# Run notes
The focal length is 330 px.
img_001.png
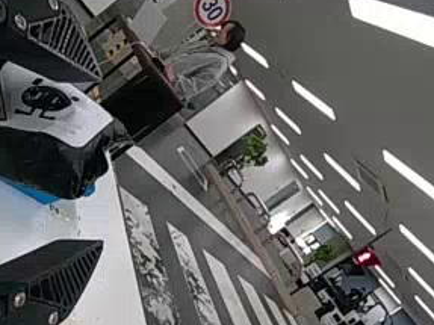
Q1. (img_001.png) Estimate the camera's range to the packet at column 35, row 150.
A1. 0.5 feet.

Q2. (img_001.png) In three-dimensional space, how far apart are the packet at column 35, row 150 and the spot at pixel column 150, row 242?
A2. 9.0 feet.

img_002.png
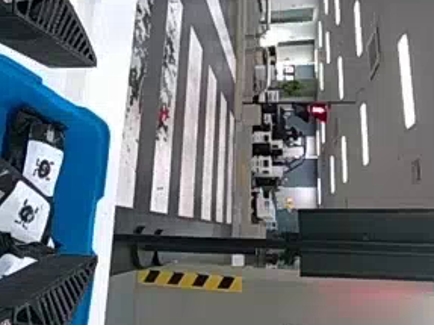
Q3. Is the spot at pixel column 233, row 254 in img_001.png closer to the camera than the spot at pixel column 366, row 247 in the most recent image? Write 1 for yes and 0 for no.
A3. 0

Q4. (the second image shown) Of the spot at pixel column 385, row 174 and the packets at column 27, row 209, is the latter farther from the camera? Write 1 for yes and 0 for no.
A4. 0

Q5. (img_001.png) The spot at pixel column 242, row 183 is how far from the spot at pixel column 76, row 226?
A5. 25.7 feet.

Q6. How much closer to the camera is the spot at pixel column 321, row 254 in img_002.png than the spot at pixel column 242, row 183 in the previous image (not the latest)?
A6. 22.0 feet.

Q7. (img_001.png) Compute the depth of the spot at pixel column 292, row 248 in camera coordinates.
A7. 26.9 feet.

